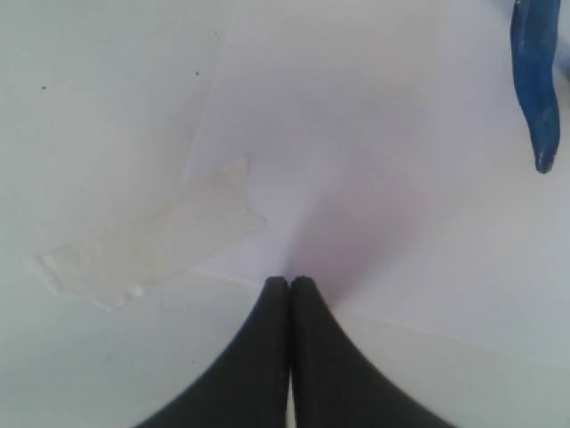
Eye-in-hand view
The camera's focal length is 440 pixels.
Compute the distance along the gripper's forward axis from the finger tips to the blue stroke at (534, 80).
A) 13.1 centimeters
B) 8.7 centimeters
C) 3.9 centimeters
D) 5.8 centimeters
D) 5.8 centimeters

Which way must you shift to be aligned with the blue stroke at (534, 80): left or right?
A) right
B) left
A) right

State the up/down offset of the blue stroke at (534, 80) from the gripper's pointing line in the end effector's frame.
A) 5.5 centimeters down
B) 5.5 centimeters up
B) 5.5 centimeters up

